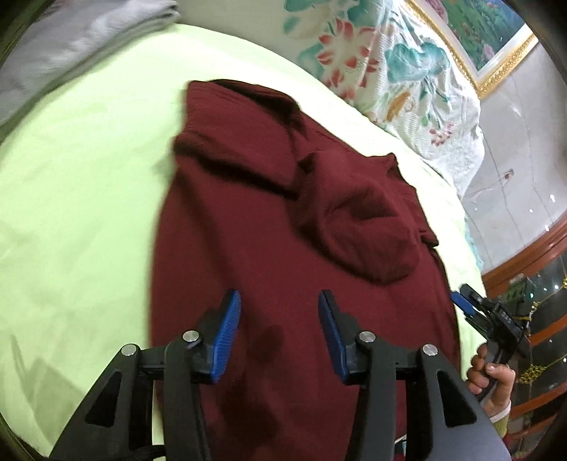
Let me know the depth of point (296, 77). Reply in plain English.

Point (296, 77) sits 37.8 centimetres from the camera.

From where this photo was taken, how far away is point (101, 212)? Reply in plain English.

Seen from the camera, point (101, 212) lies at a depth of 12.2 centimetres.

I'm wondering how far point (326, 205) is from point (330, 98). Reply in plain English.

In the real scene, point (330, 98) and point (326, 205) are separated by 37.8 centimetres, point to point.

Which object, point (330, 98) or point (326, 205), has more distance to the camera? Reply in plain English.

In terms of distance to the camera, between point (330, 98) and point (326, 205) the larger belongs to point (330, 98).

